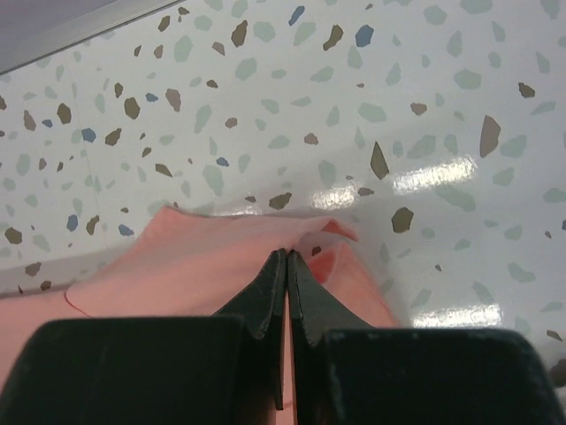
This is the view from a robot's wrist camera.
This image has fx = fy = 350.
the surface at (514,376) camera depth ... 3.1cm.
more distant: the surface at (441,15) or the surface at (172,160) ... The surface at (172,160).
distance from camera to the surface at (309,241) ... 26.5cm.
